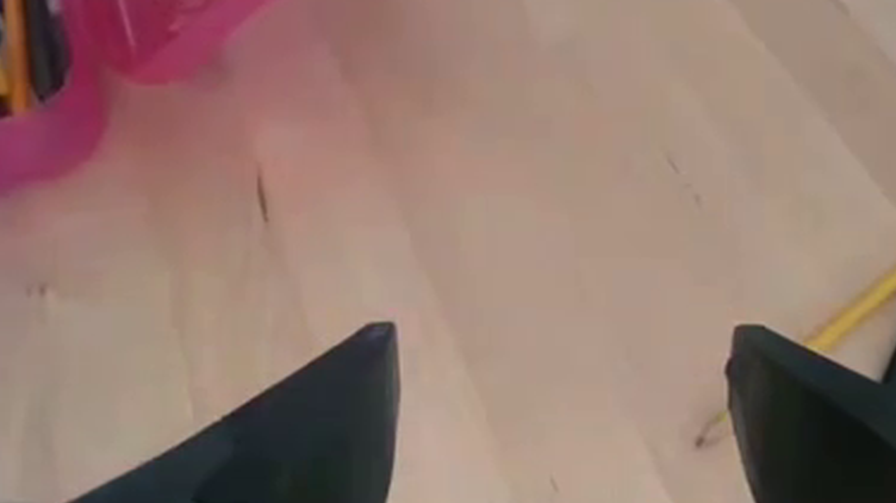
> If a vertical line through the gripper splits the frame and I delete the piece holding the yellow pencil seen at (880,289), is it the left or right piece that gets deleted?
right
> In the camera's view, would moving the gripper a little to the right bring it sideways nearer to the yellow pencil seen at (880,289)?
yes
